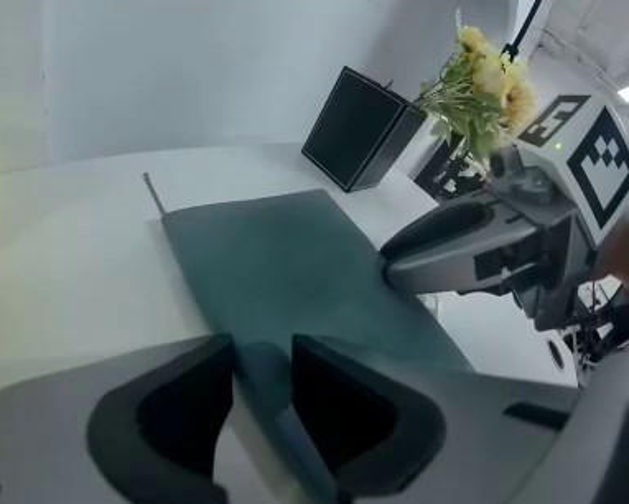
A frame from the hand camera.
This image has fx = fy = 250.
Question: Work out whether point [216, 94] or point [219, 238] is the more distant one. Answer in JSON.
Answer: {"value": "point [216, 94]"}

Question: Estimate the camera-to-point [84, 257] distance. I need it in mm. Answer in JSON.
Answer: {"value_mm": 101}

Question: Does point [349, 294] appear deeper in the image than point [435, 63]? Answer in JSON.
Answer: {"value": false}

